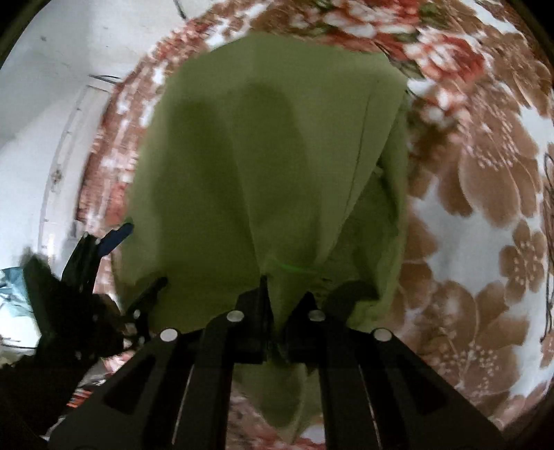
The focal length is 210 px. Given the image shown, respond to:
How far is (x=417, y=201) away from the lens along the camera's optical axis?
16.8 cm

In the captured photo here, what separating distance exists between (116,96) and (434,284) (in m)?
1.30

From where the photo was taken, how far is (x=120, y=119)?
613 millimetres

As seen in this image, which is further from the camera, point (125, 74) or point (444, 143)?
point (125, 74)

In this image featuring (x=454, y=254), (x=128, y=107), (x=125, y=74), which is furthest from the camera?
(x=125, y=74)

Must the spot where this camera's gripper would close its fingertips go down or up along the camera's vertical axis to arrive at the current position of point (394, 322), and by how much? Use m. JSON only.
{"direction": "down", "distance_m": 0.054}

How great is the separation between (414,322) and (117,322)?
0.958 ft

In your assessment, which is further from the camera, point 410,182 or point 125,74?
point 125,74

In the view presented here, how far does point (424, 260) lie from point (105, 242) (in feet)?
1.10

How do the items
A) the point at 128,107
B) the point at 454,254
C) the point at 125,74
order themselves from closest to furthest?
the point at 454,254
the point at 128,107
the point at 125,74

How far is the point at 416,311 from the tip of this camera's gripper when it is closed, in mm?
135

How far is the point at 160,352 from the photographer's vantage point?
0.05 meters

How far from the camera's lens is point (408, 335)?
149 mm

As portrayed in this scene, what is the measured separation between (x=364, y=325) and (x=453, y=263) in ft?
0.34

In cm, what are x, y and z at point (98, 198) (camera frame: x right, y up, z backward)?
(-68.4, 9.8, -59.4)

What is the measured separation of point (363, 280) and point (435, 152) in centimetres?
14.7

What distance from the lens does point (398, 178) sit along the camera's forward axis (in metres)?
0.15

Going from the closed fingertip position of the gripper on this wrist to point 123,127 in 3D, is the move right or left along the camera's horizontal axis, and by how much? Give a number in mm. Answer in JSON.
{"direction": "left", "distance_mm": 576}

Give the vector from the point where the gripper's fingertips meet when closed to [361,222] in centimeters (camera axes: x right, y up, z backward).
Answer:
(7.0, 3.7, -4.0)

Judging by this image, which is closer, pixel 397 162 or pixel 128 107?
pixel 397 162

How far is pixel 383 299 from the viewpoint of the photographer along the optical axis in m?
0.15

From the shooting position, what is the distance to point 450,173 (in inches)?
6.01

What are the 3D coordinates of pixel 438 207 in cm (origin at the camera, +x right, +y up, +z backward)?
(15.2, 1.5, -15.8)

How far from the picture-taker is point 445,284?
14.4cm

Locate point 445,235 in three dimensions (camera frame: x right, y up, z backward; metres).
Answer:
(0.156, -0.011, -0.152)

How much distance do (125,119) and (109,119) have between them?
10.77 inches
